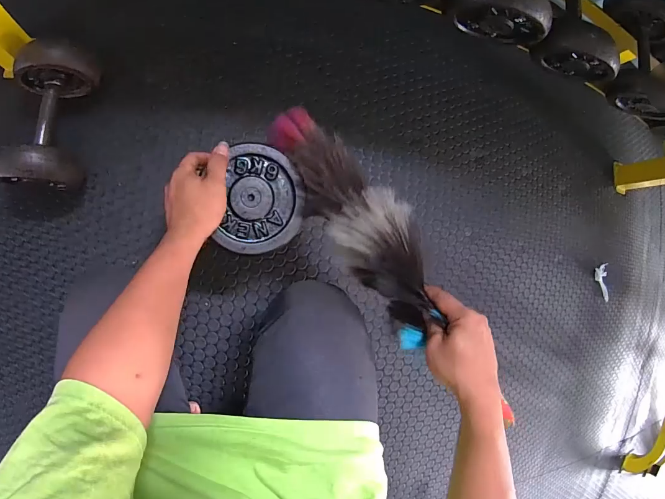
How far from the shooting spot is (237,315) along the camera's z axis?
624mm

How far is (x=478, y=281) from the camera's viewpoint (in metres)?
0.758

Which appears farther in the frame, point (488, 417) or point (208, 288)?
point (208, 288)

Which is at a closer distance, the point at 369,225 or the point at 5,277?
the point at 369,225

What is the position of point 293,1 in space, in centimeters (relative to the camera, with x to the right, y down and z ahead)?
(-6.1, -47.3, 62.1)

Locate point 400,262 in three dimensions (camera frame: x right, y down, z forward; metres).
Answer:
(0.073, 0.014, 0.409)

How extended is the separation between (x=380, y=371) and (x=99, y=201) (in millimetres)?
597

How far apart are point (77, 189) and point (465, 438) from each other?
2.199 ft

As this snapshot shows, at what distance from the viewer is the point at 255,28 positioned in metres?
0.611

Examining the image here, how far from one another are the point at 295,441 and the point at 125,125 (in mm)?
569

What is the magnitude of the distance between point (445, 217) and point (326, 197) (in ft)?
1.272

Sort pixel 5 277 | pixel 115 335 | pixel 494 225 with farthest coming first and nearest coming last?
pixel 494 225 → pixel 5 277 → pixel 115 335

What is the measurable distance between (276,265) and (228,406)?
265 millimetres

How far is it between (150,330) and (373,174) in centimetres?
50.4

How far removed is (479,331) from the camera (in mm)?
362

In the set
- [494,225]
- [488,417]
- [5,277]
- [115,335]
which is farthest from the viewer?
[494,225]

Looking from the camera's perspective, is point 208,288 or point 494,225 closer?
point 208,288

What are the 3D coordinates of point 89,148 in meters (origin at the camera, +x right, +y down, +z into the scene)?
(-0.422, -0.176, 0.557)

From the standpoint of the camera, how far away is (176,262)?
0.350m

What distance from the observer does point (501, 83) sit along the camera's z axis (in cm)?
78.7

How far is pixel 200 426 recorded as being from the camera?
0.338 m

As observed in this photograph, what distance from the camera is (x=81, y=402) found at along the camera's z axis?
0.222 meters

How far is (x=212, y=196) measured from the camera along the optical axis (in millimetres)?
398
